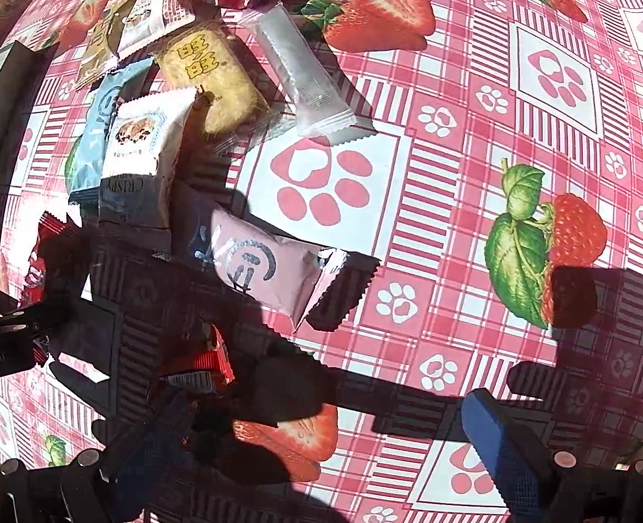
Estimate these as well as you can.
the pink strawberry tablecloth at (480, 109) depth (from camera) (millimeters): 226
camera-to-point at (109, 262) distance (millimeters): 231
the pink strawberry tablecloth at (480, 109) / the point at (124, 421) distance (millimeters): 413
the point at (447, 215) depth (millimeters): 227
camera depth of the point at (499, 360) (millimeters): 224
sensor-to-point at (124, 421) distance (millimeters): 232
